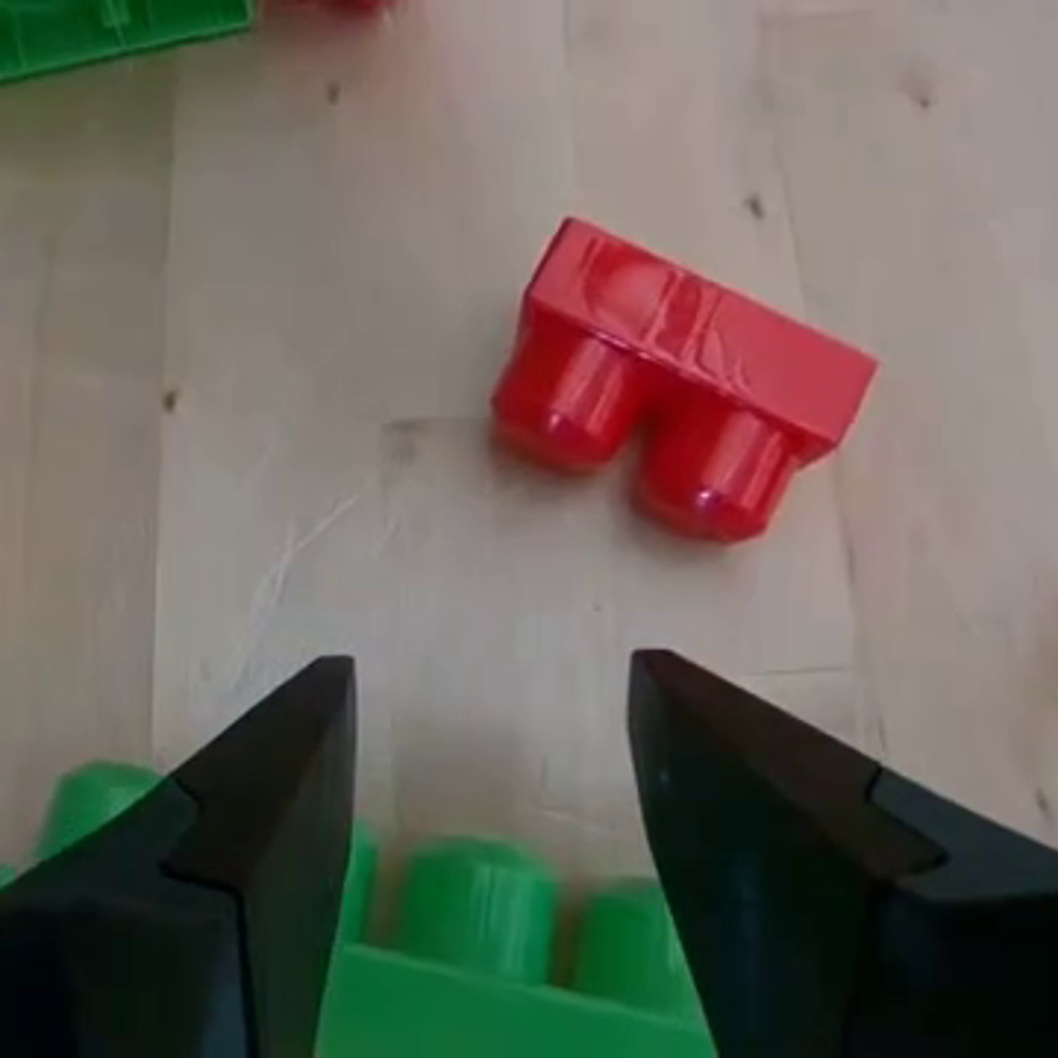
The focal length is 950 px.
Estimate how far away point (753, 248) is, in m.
0.212
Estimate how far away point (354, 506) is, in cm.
19.6
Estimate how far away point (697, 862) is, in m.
0.084
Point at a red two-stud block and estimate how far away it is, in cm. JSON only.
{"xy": [689, 371], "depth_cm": 17.3}
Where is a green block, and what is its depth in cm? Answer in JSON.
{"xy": [480, 941], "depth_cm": 14.9}
